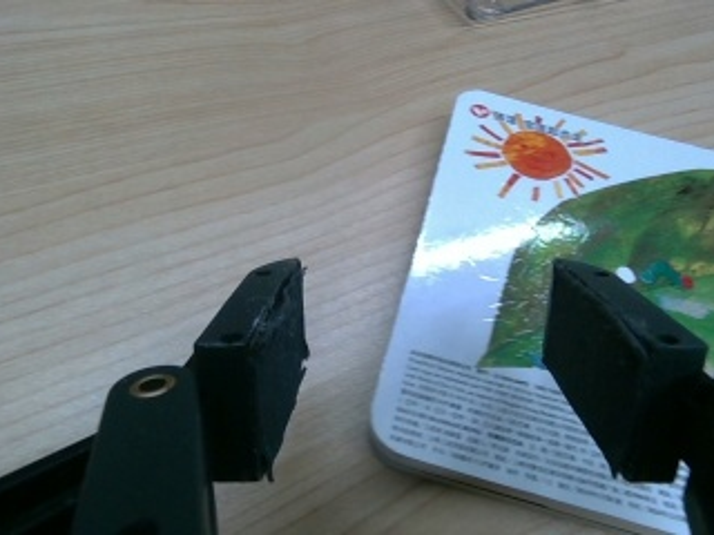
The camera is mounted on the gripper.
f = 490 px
The distance from the camera to the spot at pixel <663, 128> comes out to 18.9 cm.
From the viewpoint of this photo, the spot at pixel <431, 52> is 20.4 cm away.
In camera coordinates, the spot at pixel <679, 154> has a depth of 15.9 cm.
